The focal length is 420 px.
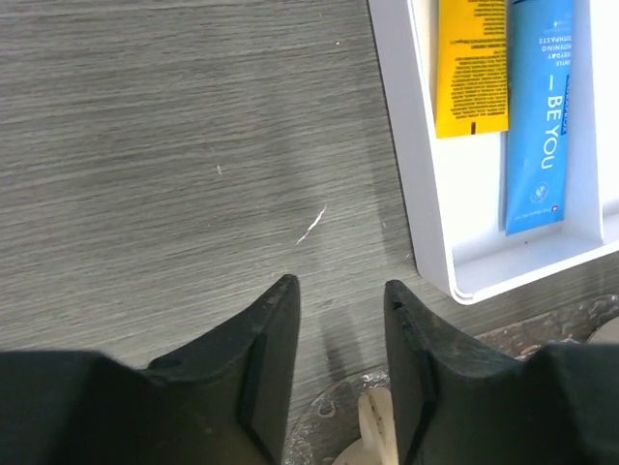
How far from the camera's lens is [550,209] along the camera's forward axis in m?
0.242

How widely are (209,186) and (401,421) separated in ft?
0.506

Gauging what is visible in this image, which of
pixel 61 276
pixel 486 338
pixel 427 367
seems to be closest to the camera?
pixel 427 367

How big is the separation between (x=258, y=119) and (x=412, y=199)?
9.2cm

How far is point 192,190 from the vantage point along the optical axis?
0.702ft

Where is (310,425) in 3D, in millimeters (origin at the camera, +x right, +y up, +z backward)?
(1, -117, -253)

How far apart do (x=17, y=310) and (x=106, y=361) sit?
0.210 metres

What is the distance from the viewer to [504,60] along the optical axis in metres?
0.213

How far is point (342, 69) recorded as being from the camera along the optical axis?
0.217m

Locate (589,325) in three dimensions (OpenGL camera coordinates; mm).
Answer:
(203, -68, -283)

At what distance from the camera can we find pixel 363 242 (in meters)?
0.237

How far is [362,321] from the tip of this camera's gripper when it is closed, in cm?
10.6

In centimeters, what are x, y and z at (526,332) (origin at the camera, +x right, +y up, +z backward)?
(14.9, -6.9, -27.3)

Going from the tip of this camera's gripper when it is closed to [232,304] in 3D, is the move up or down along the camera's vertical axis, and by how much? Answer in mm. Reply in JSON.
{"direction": "down", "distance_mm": 20}

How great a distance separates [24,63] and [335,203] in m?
0.153

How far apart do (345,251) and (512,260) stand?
10.0 centimetres

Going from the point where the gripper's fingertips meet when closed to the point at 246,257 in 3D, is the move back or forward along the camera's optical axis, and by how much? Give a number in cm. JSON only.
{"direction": "forward", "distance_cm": 7.7}

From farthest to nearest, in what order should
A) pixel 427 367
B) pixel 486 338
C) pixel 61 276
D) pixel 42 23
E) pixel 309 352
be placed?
pixel 486 338 → pixel 309 352 → pixel 61 276 → pixel 42 23 → pixel 427 367

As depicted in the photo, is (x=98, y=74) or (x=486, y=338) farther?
(x=486, y=338)

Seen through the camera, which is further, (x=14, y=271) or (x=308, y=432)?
(x=308, y=432)

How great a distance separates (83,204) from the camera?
0.675ft

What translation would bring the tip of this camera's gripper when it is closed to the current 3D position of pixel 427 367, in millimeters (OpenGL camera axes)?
(9, -4, 80)

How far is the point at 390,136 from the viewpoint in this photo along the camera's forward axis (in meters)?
0.229

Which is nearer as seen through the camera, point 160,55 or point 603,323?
point 160,55

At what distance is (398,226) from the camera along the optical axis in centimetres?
24.0

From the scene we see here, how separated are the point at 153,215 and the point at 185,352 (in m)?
0.144

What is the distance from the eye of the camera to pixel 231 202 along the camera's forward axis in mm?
219
